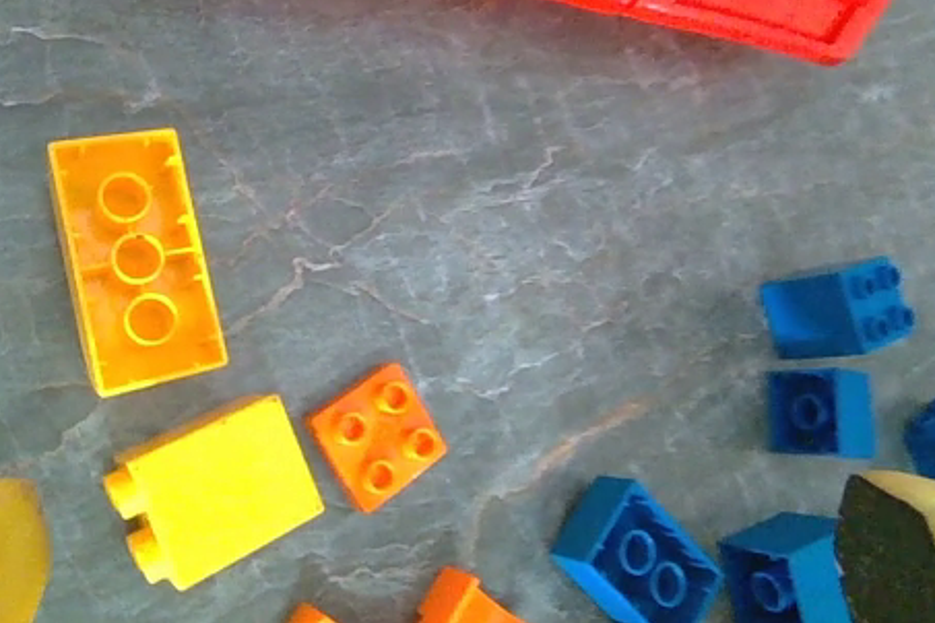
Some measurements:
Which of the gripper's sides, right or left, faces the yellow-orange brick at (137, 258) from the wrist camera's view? left
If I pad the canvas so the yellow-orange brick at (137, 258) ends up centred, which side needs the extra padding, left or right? left
